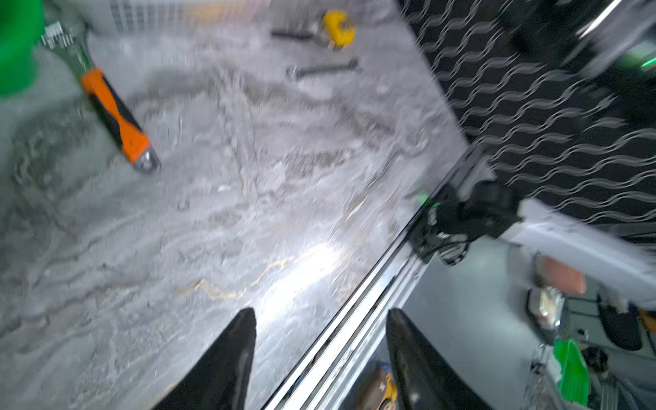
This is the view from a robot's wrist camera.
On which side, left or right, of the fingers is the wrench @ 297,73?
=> The side of the gripper that the wrench @ 297,73 is on is the left.
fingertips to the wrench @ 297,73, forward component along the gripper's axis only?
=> The along-axis distance from the fingertips to the wrench @ 297,73 works out to 38.8 centimetres.
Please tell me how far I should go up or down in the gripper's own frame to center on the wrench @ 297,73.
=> For the arm to point straight at the wrench @ 297,73, its up/down shift in the end effector's frame is 8.1 centimetres up.
